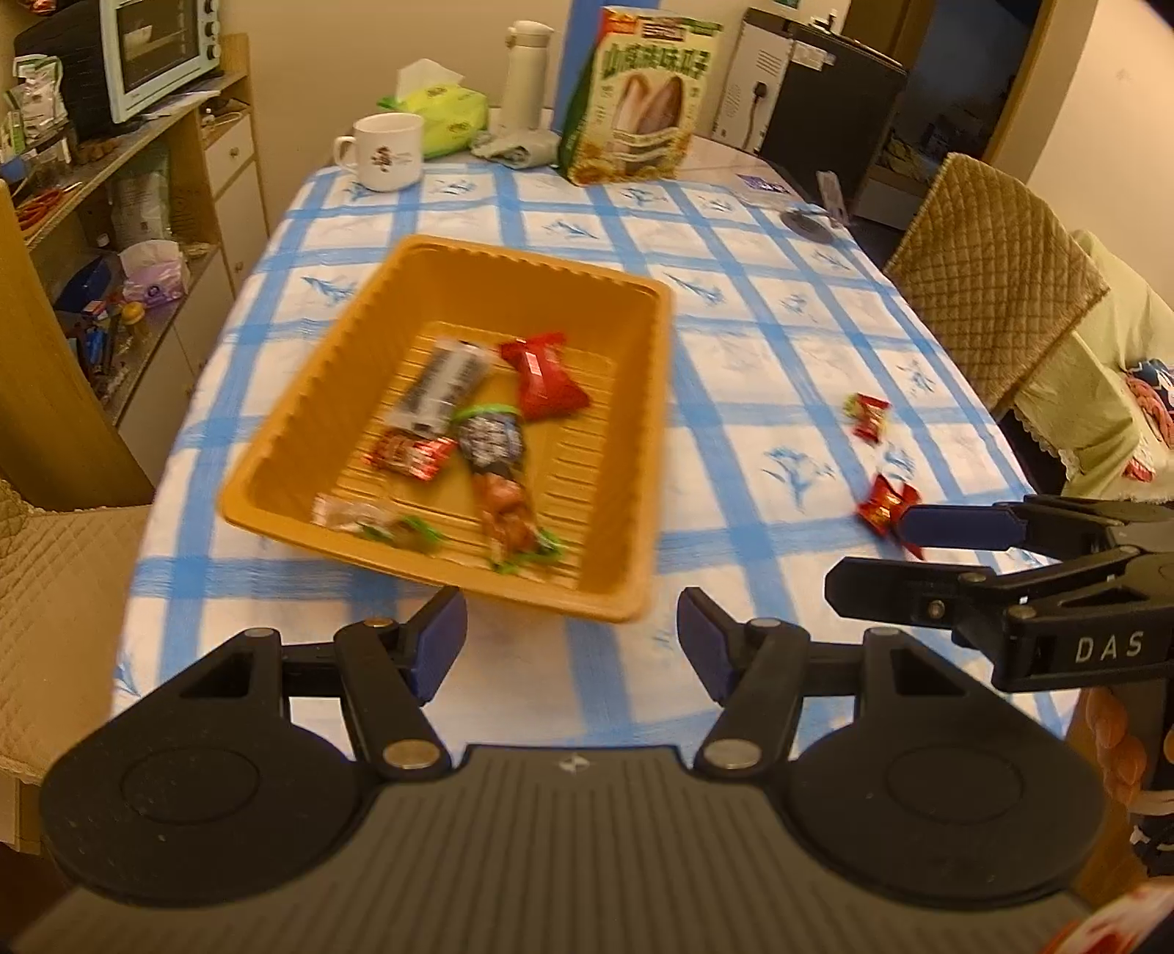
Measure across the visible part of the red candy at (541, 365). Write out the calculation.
True size ≈ 6.0 cm
Endpoints: (531, 337), (559, 415)
Apparent size = √((559 − 531)² + (415 − 337)²) = 83 px
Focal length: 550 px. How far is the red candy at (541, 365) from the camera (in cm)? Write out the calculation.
Distance = focal length × true size ÷ apparent size = 550 × 6.0 ÷ 83 = 39.8 cm
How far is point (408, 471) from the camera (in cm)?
31.7
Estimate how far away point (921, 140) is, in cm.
308.8
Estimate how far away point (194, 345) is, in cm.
93.3
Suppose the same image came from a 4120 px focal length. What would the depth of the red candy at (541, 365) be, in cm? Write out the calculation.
Distance = focal length × true size ÷ apparent size = 4120 × 6.0 ÷ 83 = 297.8 cm
